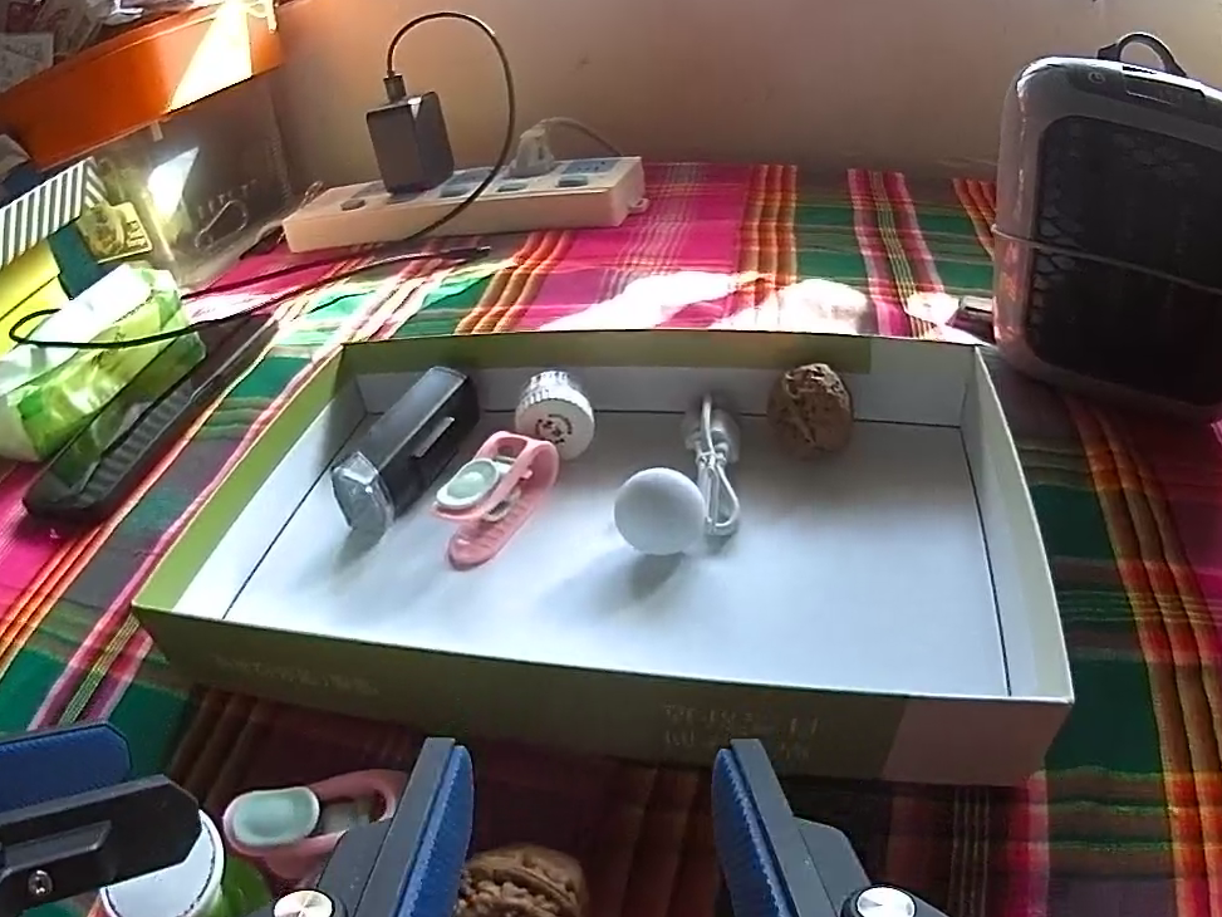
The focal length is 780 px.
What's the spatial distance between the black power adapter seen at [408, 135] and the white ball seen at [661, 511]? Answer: 377 millimeters
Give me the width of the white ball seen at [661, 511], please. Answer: 26 millimeters
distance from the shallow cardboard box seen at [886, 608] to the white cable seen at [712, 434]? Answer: 80 millimeters
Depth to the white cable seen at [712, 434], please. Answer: 244 millimeters
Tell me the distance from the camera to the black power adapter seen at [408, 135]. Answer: 444 millimeters
